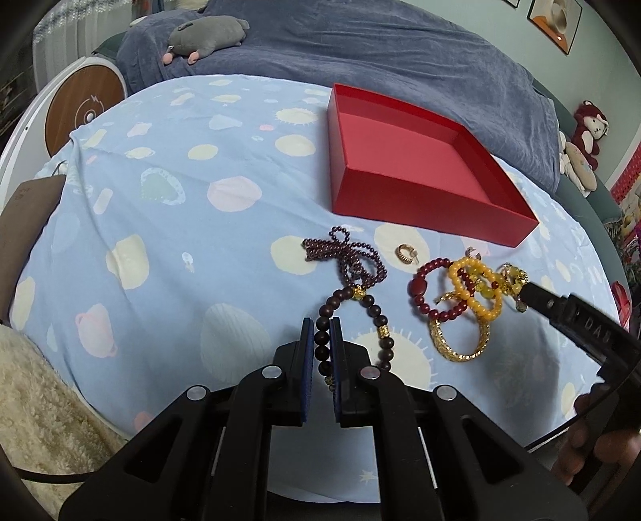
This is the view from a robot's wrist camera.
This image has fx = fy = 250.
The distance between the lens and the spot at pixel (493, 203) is 27.6 cm.
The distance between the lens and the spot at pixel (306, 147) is 25.7 cm.
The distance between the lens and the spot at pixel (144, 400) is 9.5 cm.
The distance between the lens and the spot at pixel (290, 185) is 21.4 cm.
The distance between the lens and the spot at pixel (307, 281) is 16.2 cm.
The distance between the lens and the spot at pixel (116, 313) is 11.4 cm.
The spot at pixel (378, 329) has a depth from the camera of 15.2 cm.
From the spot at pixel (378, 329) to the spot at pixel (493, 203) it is 26.9 cm.
